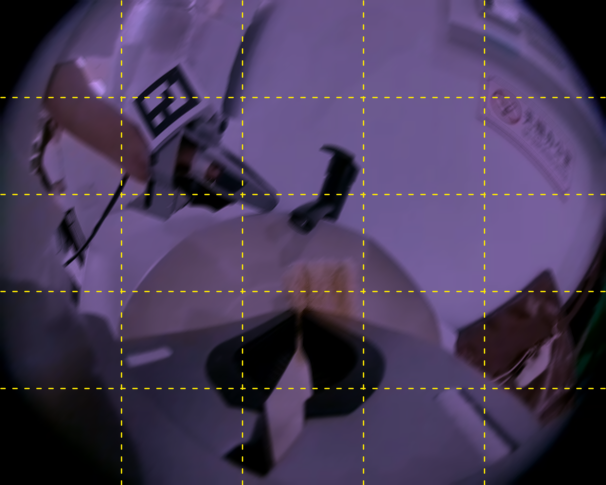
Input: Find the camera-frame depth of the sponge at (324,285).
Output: It's 11.8cm away.
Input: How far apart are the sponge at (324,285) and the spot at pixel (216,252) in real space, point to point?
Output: Looks like 13.7cm.
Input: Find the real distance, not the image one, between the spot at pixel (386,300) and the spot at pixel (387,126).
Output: They're about 28.7cm apart.
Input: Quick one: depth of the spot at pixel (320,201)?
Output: The spot at pixel (320,201) sits about 17.6cm away.
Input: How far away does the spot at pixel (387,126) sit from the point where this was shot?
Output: Estimated at 19.3cm.
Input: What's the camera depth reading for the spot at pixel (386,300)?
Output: 15.9cm from the camera.
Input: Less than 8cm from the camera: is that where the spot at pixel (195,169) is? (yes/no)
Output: No.
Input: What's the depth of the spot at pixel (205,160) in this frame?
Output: The camera is 11.4cm from the spot at pixel (205,160).
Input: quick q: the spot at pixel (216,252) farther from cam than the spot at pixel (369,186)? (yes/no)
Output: No.
